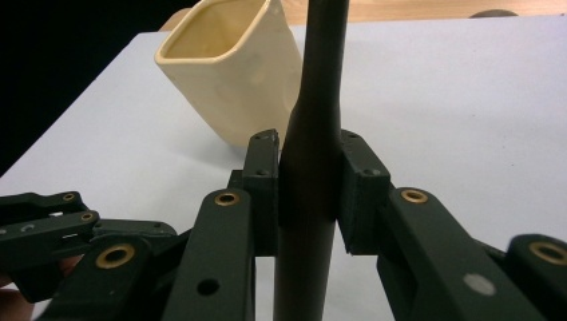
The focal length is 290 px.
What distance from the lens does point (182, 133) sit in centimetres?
33.2

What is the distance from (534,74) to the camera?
222 millimetres

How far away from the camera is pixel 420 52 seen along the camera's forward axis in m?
0.275

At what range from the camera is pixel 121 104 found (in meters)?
0.416

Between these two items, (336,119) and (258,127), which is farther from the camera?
(258,127)

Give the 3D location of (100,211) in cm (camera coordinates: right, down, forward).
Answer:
(-19.3, 5.5, 30.7)

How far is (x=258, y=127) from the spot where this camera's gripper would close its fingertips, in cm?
12.7

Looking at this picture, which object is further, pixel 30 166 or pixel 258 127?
pixel 30 166

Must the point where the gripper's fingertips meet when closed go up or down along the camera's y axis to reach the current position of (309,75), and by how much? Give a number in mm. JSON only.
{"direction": "up", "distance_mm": 30}

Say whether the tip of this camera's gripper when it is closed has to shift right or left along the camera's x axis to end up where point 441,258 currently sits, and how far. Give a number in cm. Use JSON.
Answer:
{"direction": "right", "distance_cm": 2.1}

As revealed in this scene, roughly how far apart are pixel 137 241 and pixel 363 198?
2.18 inches

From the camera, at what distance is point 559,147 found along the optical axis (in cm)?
18.7

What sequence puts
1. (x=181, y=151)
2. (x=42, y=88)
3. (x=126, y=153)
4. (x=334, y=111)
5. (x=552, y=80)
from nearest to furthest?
(x=334, y=111)
(x=552, y=80)
(x=181, y=151)
(x=126, y=153)
(x=42, y=88)

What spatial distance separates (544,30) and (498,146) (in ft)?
0.412

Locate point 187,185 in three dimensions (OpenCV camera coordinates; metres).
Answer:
(-0.093, 0.025, 0.285)

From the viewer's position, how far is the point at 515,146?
197mm

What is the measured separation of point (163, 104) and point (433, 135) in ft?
1.042

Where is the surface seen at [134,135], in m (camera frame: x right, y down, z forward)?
(-0.186, -0.031, 0.363)

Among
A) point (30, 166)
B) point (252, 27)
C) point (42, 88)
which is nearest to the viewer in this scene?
point (252, 27)

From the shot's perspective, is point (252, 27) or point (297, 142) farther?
point (252, 27)

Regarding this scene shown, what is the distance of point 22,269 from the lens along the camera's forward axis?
0.134 meters

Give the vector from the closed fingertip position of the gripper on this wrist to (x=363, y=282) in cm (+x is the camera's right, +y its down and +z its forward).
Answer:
(4.2, 7.1, 7.1)

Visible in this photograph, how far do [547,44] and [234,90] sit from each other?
25.1 centimetres

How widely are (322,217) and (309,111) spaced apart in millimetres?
32

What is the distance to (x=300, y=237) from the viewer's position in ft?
0.282

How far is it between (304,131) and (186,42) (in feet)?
0.638

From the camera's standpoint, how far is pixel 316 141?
83mm
